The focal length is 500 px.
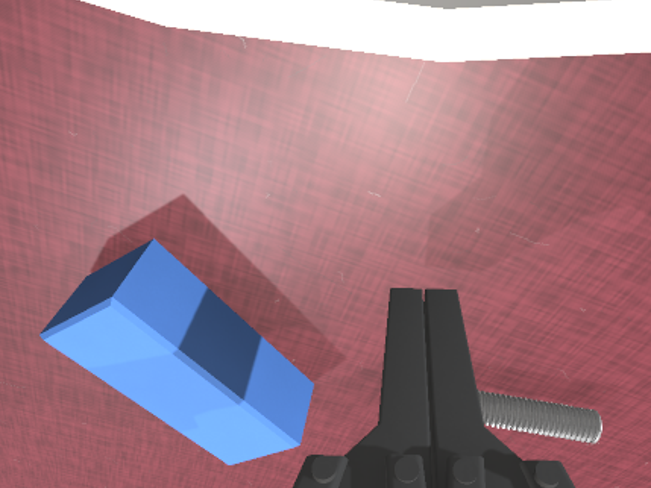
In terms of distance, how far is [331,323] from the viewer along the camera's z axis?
16.9 cm

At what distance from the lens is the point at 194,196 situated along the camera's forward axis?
14.5cm

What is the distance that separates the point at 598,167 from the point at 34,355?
0.211 meters

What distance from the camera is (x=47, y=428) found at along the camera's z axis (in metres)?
0.246

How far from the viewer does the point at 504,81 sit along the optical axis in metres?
0.108

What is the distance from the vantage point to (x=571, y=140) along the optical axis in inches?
4.48

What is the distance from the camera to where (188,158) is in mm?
138

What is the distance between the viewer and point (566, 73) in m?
0.105

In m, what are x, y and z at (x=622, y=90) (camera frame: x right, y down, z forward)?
(0.067, -0.035, 0.104)

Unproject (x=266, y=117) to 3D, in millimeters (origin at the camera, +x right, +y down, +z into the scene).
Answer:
(-14, -31, 126)

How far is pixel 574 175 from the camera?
0.391 ft
